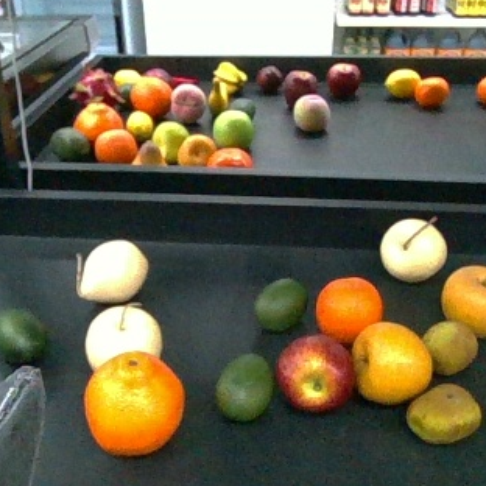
Would the round green fruit near <245, 388> have to move rightward in the image to sit directly above or below the lemon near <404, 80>?
Answer:
yes
If I stand where the camera is, which way do I move my hand to go from the round green fruit near <245, 388> to the lemon, right or left?
Answer:
right
If a horizontal line swept up the image from its bottom edge, which would it touch first, the round green fruit near <245, 388> or the lemon?
Answer:
the round green fruit
If your eyes travel up the frame, which of the round green fruit near <245, 388> or the lemon is the final one they meet?
Answer:
the lemon
